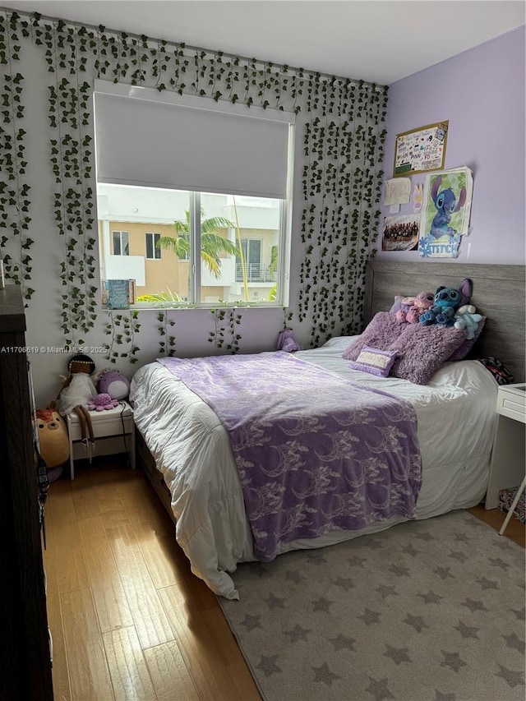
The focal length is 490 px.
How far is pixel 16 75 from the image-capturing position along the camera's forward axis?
2.96 meters

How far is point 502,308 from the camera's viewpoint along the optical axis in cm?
303

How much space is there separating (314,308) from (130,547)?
244 centimetres

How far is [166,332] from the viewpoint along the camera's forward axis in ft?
12.1

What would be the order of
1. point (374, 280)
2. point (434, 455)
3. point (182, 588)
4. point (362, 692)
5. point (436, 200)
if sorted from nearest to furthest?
point (362, 692)
point (182, 588)
point (434, 455)
point (436, 200)
point (374, 280)

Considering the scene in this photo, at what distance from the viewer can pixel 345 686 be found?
1657 millimetres

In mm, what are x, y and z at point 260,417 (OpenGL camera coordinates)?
(-14, -314, -2334)

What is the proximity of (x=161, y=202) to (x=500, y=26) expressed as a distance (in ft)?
7.81

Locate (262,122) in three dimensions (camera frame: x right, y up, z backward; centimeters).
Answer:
(0, 171, -370)

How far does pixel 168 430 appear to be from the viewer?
2.56 metres

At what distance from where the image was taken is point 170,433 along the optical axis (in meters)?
2.50

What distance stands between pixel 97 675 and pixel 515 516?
221 centimetres

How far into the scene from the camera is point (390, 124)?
398cm

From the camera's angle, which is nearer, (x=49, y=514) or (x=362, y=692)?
(x=362, y=692)

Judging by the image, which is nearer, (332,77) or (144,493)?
(144,493)

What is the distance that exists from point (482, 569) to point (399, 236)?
8.29ft

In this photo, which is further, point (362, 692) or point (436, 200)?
point (436, 200)

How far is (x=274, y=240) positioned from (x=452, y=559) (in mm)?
2641

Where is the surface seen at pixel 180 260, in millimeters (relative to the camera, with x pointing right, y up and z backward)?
(-623, 676, -3732)

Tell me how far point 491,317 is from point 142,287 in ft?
7.84

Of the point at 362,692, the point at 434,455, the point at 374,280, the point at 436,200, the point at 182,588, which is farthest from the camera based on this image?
the point at 374,280

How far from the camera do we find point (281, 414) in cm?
238

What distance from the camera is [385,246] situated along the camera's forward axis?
4086mm
